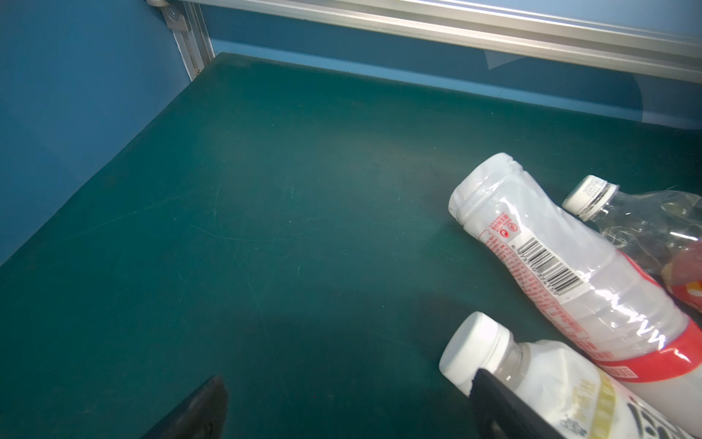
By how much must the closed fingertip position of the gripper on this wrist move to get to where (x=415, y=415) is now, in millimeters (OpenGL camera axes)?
(38, -42, -41)

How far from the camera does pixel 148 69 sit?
0.946 ft

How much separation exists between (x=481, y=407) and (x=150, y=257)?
0.209 meters

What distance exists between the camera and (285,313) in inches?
6.25

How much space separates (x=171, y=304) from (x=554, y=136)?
1.382ft

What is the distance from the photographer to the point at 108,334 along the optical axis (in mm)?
145

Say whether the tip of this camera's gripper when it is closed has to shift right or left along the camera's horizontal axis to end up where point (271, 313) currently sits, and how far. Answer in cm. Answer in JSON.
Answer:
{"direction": "left", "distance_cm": 4.8}

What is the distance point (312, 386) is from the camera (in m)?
0.138

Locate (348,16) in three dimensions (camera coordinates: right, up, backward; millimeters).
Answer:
(1, 221, -267)

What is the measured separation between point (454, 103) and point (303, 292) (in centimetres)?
30.4

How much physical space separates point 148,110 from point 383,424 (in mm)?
371

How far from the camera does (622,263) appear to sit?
0.142m

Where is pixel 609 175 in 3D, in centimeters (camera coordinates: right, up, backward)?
(28.5, 6.1, -26.7)

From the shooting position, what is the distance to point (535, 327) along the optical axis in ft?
0.555

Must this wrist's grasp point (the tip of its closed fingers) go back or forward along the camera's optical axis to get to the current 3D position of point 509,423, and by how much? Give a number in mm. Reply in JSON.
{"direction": "back", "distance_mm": 25}

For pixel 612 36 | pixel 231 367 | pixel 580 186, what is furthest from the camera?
pixel 612 36

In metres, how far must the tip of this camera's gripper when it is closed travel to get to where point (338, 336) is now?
0.061

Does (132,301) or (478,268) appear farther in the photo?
(478,268)

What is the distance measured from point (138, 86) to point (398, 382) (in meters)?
0.380

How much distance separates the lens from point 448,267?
18.8 centimetres

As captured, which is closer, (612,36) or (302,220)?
(302,220)

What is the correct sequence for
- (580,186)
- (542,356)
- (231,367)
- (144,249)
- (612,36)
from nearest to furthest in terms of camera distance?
(542,356) < (231,367) < (144,249) < (580,186) < (612,36)

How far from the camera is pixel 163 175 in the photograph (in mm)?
215

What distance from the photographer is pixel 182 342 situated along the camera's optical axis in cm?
14.6

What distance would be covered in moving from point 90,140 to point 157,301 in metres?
0.190

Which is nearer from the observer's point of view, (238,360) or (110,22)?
(238,360)

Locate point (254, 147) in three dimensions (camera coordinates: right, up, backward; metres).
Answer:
(-0.092, 0.080, -0.243)
